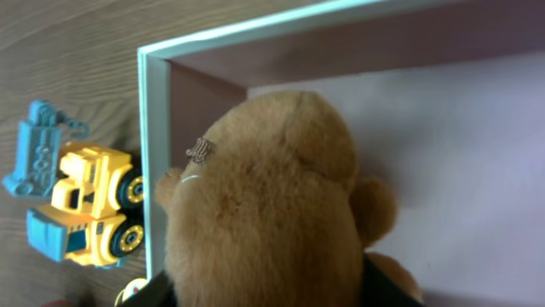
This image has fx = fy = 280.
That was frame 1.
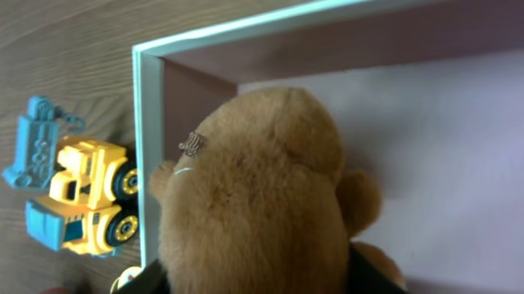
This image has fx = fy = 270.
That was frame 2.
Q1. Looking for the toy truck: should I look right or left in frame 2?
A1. left

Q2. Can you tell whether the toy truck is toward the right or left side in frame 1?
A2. left

